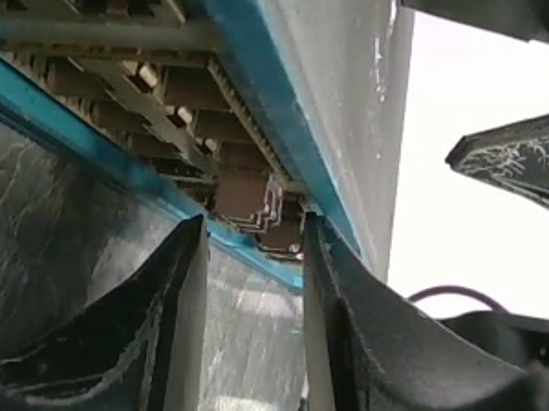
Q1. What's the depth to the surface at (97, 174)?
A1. Approximately 125 millimetres.

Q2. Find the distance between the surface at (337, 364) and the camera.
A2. 93 millimetres or so.

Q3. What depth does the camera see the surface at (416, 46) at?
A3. Approximately 686 millimetres.

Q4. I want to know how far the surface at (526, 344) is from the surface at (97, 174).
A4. Best guess: 410 millimetres.

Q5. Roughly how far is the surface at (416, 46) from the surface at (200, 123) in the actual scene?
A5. About 619 millimetres apart.

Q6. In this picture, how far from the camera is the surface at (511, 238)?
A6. 753 millimetres or so.

